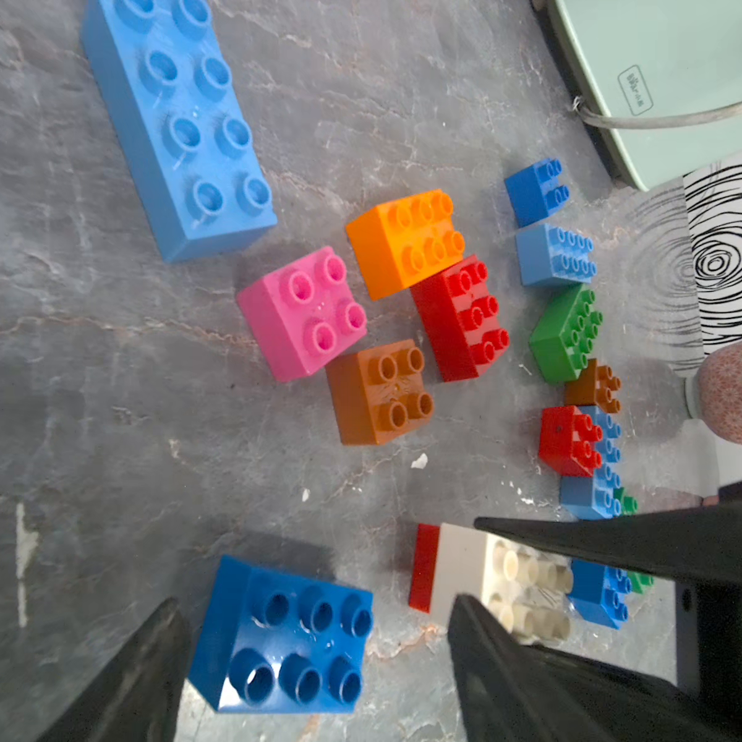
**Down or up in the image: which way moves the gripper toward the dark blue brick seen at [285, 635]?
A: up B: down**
B

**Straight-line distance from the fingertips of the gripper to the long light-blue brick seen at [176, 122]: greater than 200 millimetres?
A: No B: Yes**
A

